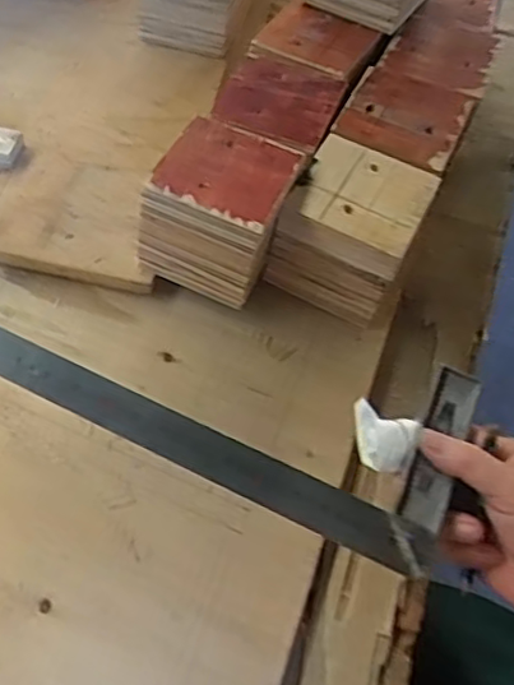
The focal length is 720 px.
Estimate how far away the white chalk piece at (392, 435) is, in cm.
43.6
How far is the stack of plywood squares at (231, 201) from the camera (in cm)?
53.6
